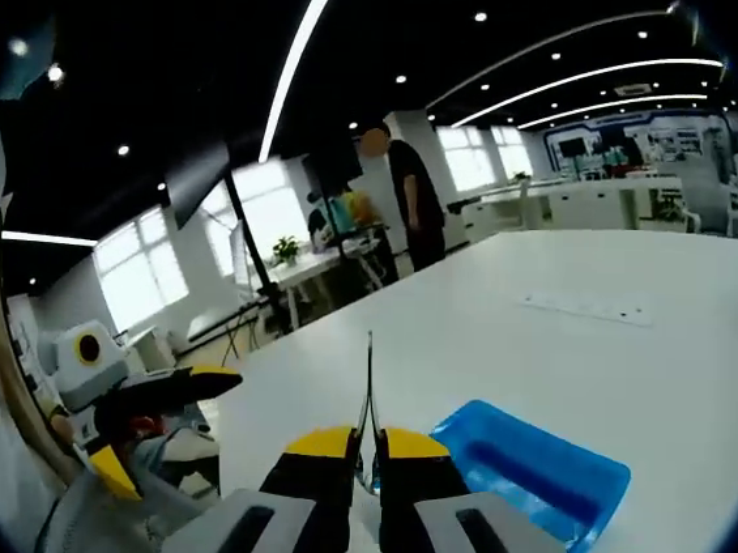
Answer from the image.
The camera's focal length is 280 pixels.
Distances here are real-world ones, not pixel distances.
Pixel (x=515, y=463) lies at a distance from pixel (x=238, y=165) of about 15.8 feet.
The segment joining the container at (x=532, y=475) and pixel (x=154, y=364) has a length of 13.6 feet.
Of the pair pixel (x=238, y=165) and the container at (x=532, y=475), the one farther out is pixel (x=238, y=165).
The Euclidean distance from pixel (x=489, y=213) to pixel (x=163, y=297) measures 15.4 feet.
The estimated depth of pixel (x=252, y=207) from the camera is 13.3 feet.
